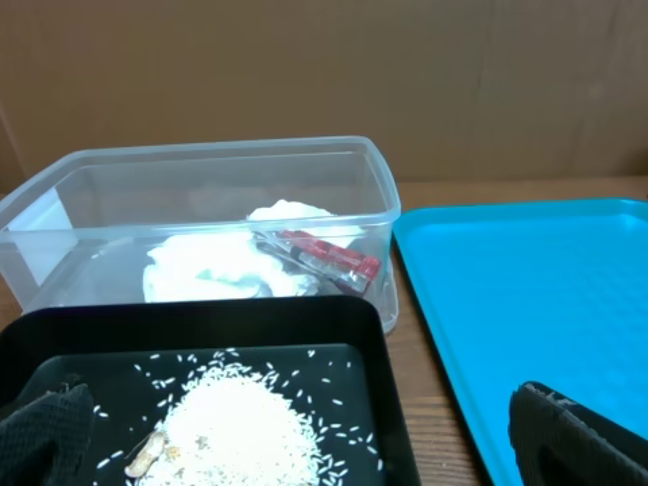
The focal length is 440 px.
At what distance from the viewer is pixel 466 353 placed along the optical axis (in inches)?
12.98

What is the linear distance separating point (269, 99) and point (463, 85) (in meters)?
0.242

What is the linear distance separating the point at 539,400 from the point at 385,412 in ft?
0.617

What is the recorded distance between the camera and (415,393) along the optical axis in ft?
0.988

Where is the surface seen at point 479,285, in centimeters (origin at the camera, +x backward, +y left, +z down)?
(-40.0, -13.9, 3.8)

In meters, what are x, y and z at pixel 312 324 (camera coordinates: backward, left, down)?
(-0.330, 0.009, 0.061)

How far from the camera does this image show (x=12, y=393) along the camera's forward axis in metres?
0.294

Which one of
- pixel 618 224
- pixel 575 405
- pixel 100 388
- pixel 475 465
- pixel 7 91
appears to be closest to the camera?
pixel 575 405

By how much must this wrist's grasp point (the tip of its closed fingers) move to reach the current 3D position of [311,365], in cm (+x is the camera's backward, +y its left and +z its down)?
(-22.4, 0.4, 5.5)

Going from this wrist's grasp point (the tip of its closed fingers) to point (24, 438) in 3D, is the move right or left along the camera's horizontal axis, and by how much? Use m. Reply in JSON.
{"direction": "left", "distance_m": 0.045}

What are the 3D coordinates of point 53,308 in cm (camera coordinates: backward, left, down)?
(-31.0, 19.8, 4.8)

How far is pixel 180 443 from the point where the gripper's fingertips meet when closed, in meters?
0.205

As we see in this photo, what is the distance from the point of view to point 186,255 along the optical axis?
1.041 feet

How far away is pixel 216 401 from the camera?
290mm

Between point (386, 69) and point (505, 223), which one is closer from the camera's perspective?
point (505, 223)

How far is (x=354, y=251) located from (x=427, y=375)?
0.334 ft

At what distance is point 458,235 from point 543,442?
0.408 metres

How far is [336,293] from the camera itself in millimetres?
346

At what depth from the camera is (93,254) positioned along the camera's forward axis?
0.311m

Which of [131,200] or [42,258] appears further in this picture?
[131,200]

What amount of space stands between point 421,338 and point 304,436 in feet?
0.414

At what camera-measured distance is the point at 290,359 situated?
32.5cm

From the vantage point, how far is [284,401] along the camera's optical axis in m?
0.291

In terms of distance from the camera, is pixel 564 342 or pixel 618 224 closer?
pixel 564 342

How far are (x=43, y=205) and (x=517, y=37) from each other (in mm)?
539

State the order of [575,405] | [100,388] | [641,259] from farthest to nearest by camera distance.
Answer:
[641,259] → [100,388] → [575,405]

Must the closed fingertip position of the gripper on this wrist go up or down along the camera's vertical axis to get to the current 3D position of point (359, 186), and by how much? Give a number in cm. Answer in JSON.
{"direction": "up", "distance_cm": 9.1}
